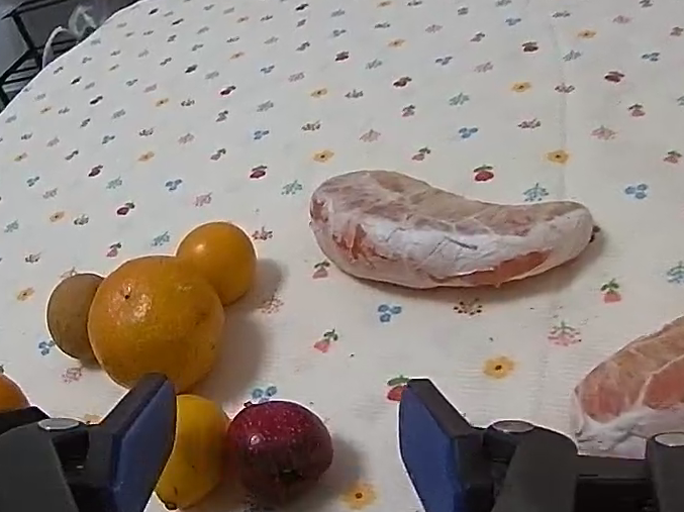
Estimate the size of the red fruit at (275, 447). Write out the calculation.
Physical size: about 2.3 cm
Opposite edges: (236, 471), (319, 420)
Size in the image = sqrt((319 - 236)^2 + (471 - 420)^2) = 97 px
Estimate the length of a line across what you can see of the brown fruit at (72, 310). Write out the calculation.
Physical size: about 2.6 cm
Opposite edges: (68, 355), (76, 274)
Size in the image = sqrt((76 - 68)^2 + (355 - 274)^2) = 81 px
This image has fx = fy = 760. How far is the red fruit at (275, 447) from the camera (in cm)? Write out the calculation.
Distance = focal length * physical size / size in the image = 760 * 2.3 / 97 = 18.0 cm
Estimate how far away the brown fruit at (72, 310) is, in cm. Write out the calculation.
Distance = focal length * physical size / size in the image = 760 * 2.6 / 81 = 24.4 cm
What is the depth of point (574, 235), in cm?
19.5
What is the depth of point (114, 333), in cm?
20.1
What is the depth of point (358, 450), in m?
0.179
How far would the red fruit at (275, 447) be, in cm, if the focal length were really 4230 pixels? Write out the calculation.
Distance = focal length * physical size / size in the image = 4230 * 2.3 / 97 = 100.3 cm
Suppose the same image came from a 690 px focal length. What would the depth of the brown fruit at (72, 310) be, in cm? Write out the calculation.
Distance = focal length * physical size / size in the image = 690 * 2.6 / 81 = 22.1 cm
